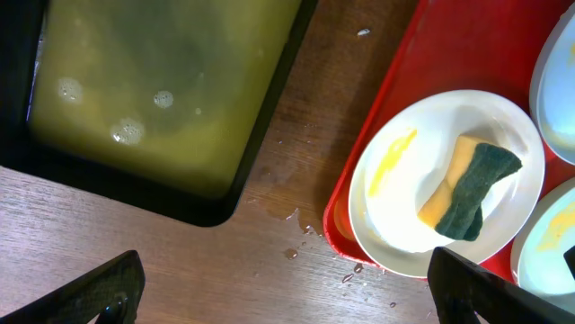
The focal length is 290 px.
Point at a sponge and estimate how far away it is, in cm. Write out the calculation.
Position in the image: (483, 162)
Endpoints: (445, 235), (493, 145)
Apparent size = sqrt((493 - 445)^2 + (235 - 145)^2) = 102 px
Real size: about 8.9 cm
Distance from the camera = focal length * real size / apparent size = 290 * 8.9 / 102 = 25.3 cm
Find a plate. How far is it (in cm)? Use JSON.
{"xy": [473, 112], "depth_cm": 26.5}
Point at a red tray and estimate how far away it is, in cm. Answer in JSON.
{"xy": [473, 40], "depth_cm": 24.8}
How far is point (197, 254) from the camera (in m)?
0.290
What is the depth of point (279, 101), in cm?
25.2
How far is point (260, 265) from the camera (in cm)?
30.0
